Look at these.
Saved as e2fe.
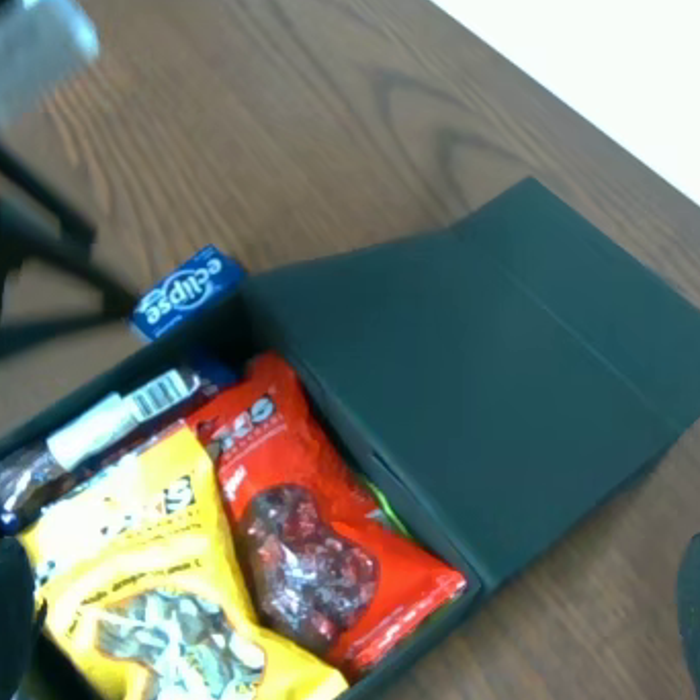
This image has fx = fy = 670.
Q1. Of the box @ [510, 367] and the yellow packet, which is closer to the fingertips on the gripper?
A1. the yellow packet

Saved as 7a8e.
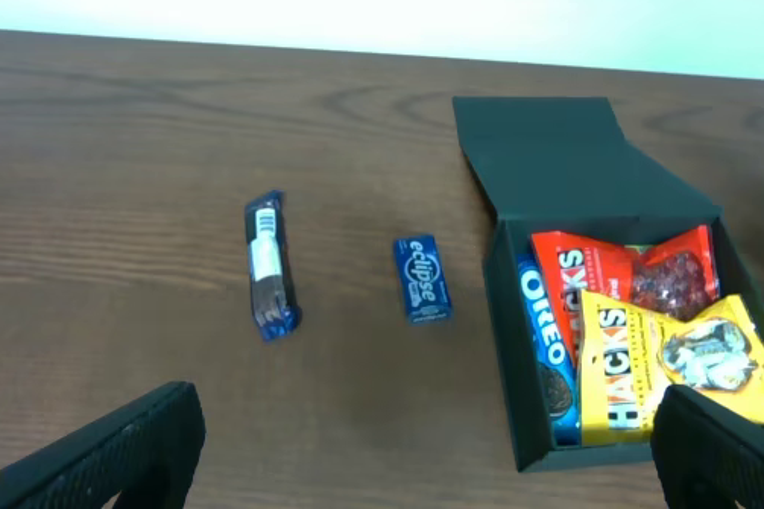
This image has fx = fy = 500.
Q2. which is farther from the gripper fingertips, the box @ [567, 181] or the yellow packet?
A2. the box

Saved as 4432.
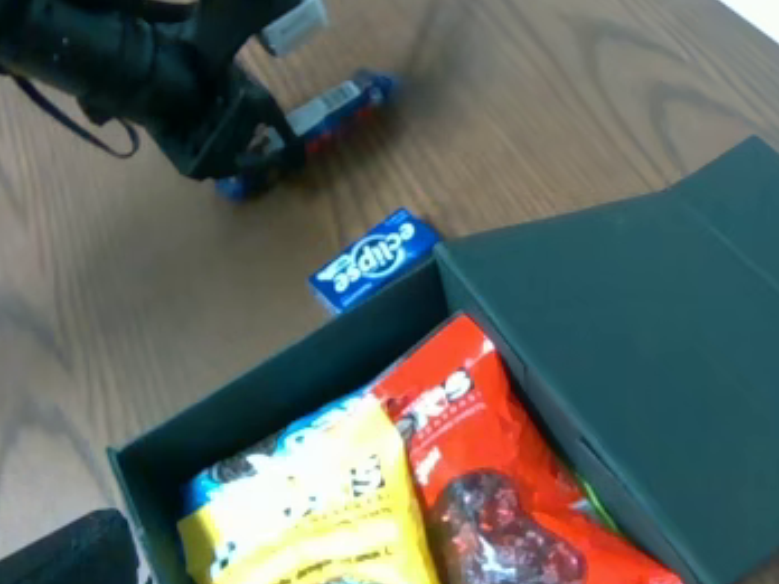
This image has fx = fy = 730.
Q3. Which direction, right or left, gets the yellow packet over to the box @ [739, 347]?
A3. right

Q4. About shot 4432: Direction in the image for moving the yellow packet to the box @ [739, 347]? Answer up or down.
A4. up

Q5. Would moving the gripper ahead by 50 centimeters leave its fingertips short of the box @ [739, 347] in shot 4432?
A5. nope

